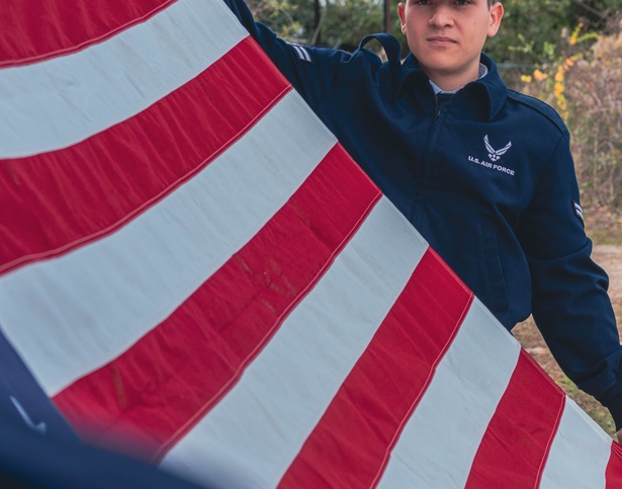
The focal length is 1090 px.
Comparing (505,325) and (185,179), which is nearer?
(185,179)

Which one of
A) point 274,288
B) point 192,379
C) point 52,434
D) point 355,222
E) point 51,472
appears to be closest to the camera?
point 51,472

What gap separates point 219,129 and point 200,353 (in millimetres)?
655

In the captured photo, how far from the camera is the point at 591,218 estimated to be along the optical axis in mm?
10212

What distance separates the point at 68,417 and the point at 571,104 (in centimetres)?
1085

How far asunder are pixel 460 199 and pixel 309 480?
41.5 inches

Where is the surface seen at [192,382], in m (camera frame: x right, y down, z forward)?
(-0.16, 0.19, 1.48)

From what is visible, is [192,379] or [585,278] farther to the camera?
[585,278]

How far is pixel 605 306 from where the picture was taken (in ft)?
7.73

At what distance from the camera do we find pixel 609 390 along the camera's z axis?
235 cm

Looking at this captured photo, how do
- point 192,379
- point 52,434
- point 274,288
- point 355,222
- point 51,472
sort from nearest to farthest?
point 51,472
point 52,434
point 192,379
point 274,288
point 355,222

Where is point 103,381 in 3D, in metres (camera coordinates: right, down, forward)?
(-0.25, 0.17, 1.33)

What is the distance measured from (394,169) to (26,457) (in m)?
1.87

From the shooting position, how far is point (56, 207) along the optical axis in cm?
152

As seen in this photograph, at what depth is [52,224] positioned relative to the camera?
1475mm

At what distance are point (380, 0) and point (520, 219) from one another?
19027 millimetres

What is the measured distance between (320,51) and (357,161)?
0.30 meters

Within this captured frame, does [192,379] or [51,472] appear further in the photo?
[192,379]

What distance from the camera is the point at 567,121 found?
37.4ft

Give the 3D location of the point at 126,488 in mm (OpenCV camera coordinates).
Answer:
(-108, 143, 644)

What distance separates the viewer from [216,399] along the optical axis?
1458 mm

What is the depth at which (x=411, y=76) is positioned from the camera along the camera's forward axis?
2443 mm

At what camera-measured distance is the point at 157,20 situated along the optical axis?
2.17m
